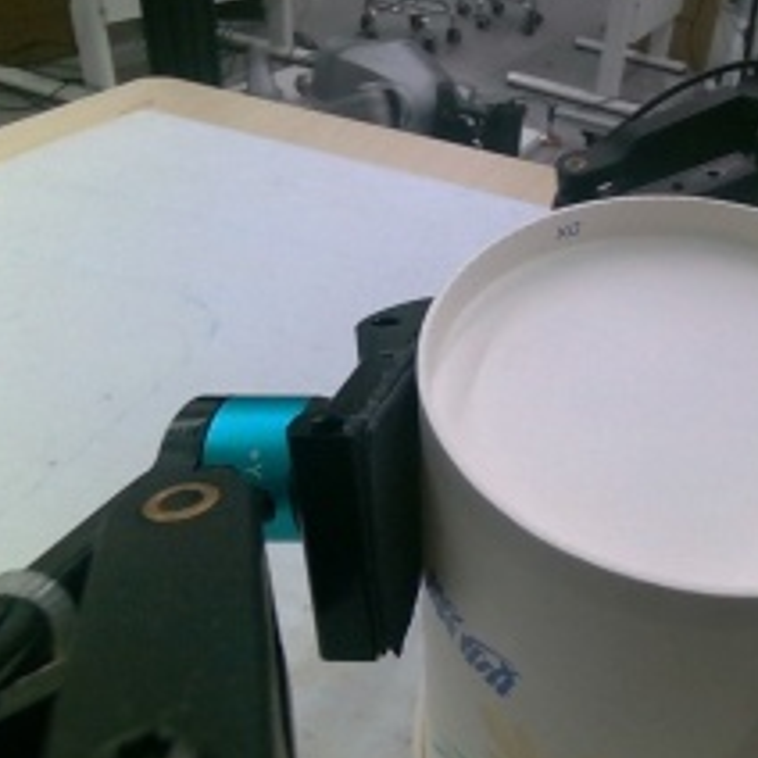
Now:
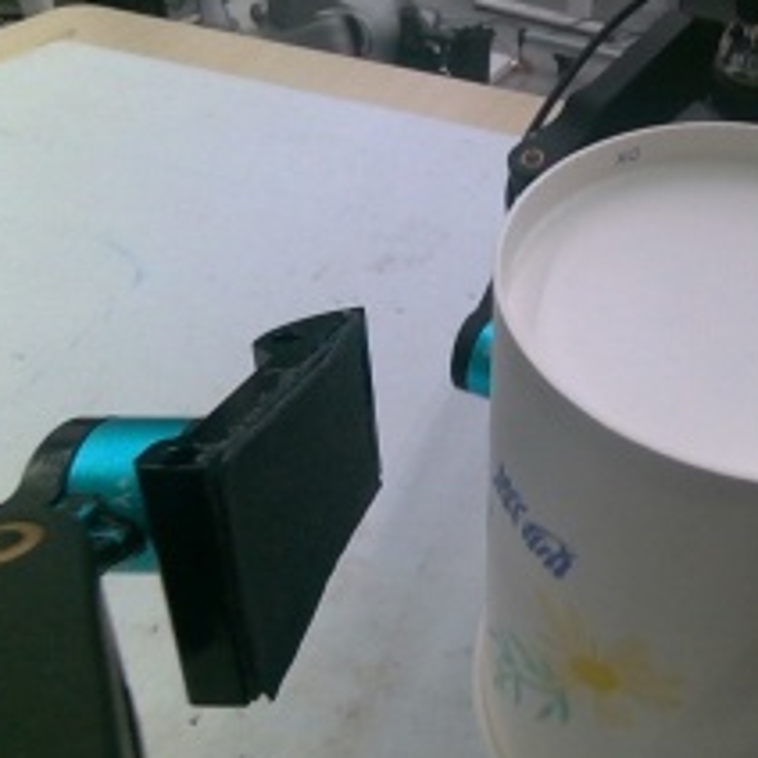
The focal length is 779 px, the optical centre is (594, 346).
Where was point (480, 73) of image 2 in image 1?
[511, 146]
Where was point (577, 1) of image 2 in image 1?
[606, 81]
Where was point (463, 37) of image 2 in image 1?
[496, 112]
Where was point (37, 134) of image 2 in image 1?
[122, 194]
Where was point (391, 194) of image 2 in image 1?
[444, 260]
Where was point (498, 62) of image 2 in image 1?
[529, 137]
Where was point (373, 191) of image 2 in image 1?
[427, 256]
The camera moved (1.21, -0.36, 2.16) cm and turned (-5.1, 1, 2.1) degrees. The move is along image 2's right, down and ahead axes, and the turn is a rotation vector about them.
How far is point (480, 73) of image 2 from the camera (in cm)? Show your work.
Same point in image 1: (511, 146)
Lens distortion: small
With the camera's turn undone = (511, 146) rotated by (5.1, -1, -2.1) degrees = (486, 73)
Parallax in x = 486 - 480 = 6 px, too small to triangulate
Depth by eye ≈ 187.7 cm
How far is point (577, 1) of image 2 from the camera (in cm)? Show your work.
Same point in image 1: (606, 81)
Lens distortion: small
With the camera's turn undone = (606, 81) rotated by (5.1, -1, -2.1) degrees = (581, 1)
Parallax in x = 581 - 577 = 4 px, too small to triangulate
Depth by eye ≈ 253.4 cm
